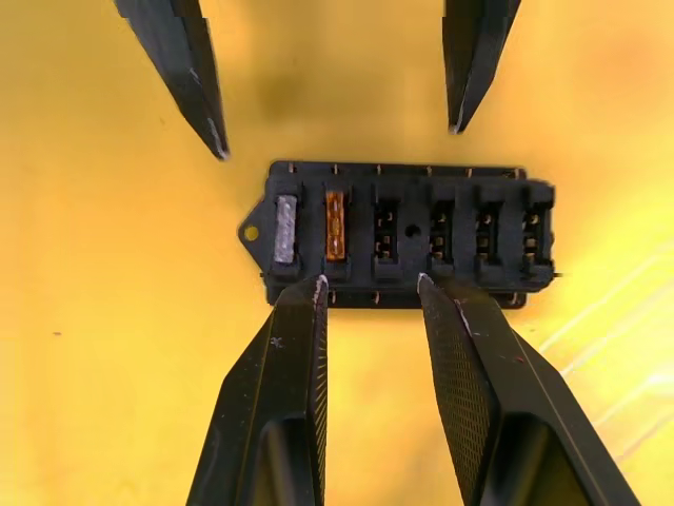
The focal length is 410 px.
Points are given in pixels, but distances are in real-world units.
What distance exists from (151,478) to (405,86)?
0.168m

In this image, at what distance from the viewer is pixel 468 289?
81 mm

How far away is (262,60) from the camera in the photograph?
0.150m

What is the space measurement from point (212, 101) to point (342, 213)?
51 mm

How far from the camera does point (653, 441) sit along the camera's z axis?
0.155 meters

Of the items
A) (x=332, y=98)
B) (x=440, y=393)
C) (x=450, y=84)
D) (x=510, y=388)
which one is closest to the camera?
(x=510, y=388)

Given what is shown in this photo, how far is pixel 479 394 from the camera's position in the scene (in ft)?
0.202

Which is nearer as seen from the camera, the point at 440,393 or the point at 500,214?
the point at 440,393

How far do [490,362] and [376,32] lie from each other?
0.133 metres

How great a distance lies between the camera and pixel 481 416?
0.200ft

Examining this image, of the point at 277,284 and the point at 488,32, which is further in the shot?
the point at 277,284

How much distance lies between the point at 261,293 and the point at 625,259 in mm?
137

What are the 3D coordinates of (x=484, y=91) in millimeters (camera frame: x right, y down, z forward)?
(39, -42, 109)

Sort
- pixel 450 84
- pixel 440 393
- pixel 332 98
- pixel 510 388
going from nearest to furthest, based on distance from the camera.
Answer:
pixel 510 388 < pixel 440 393 < pixel 450 84 < pixel 332 98

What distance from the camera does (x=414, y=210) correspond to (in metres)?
0.137

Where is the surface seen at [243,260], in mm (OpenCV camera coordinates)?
(-33, 3, 148)

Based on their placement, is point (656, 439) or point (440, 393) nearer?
point (440, 393)

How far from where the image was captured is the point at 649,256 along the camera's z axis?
156 millimetres

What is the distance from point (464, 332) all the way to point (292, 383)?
30mm

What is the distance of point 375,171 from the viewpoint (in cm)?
14.8

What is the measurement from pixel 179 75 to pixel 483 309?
8.6 centimetres

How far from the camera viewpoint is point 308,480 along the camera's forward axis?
0.061m

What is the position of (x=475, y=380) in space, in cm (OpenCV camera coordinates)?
(2.1, 2.0, 6.3)
